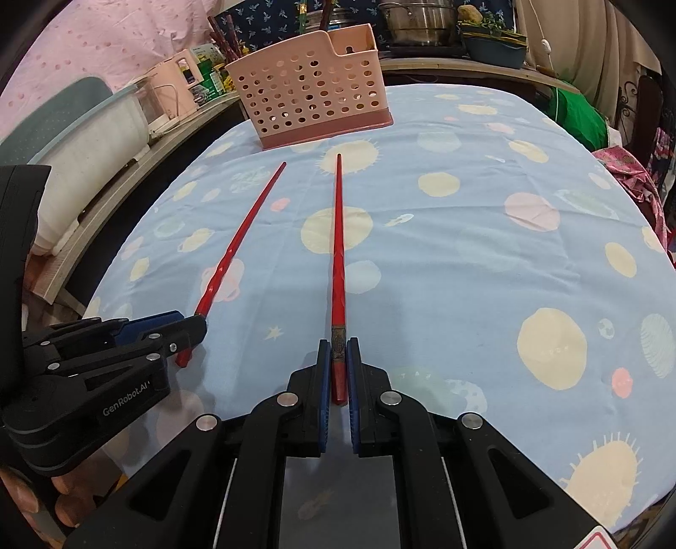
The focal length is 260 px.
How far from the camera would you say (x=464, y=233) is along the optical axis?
155 mm

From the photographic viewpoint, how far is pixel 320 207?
0.680 ft

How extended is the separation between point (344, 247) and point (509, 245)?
11.0 cm

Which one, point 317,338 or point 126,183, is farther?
point 126,183

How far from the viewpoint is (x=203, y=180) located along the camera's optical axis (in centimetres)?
33.0

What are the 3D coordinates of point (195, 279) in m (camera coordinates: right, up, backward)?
(-0.121, 0.004, -0.196)

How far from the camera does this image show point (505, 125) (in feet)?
0.79

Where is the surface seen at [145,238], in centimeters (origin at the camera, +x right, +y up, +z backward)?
(-26.5, 6.1, -28.1)

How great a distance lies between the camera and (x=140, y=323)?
13.4cm

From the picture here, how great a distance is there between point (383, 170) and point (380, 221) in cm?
7.0

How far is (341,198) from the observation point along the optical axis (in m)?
0.21

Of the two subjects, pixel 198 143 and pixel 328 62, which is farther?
pixel 198 143

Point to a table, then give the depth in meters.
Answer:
(486, 270), 0.136 meters

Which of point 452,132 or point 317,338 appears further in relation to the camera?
point 452,132

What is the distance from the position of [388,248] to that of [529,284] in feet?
0.30

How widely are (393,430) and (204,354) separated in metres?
0.13

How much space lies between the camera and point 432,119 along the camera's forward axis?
274 mm

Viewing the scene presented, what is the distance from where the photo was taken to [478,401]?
3.85 inches
